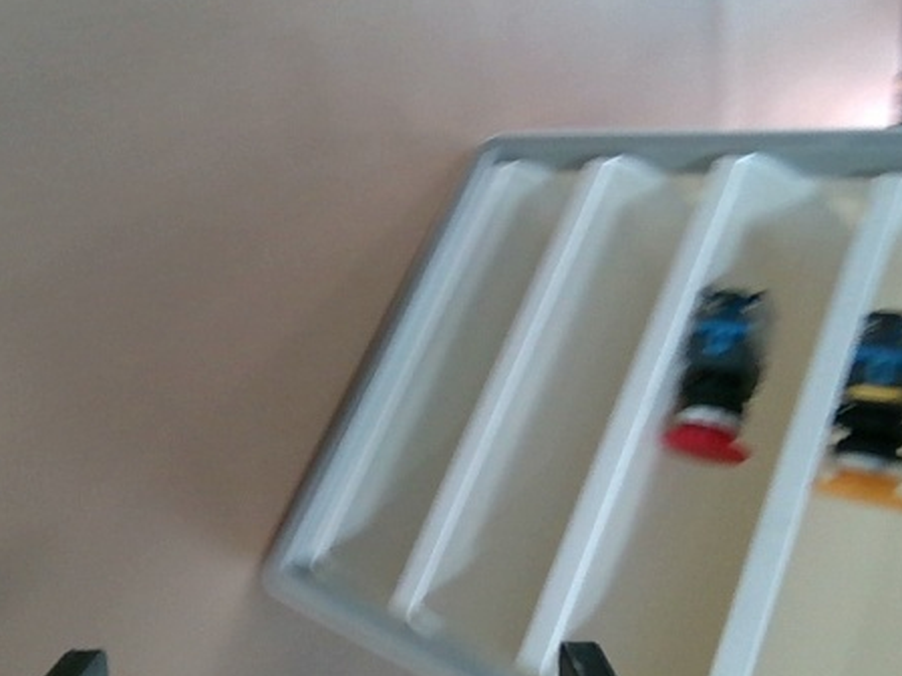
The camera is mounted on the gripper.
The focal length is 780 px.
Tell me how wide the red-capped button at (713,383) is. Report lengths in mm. 33 millimetres
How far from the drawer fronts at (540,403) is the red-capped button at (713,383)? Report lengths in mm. 79 millimetres
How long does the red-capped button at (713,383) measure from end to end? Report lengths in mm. 81 millimetres
